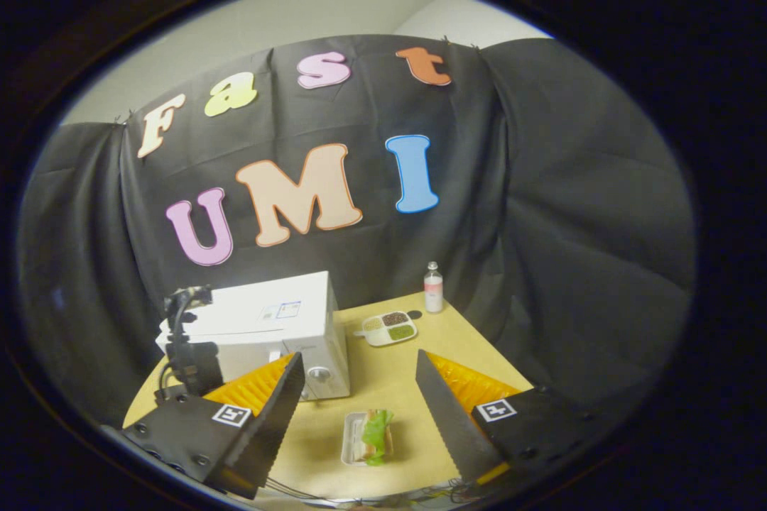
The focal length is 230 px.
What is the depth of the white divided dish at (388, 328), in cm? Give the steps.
Actual size ≈ 16.2 cm
Edges: (362, 335), (413, 322)
Size in pixels = √((413 − 362)² + (335 − 322)²) = 53 px
Distance = focal length × actual size ÷ size in pixels = 230 × 16.2 ÷ 53 = 70.3 cm
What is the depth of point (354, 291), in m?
0.84
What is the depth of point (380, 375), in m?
0.50
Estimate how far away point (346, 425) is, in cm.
34.1
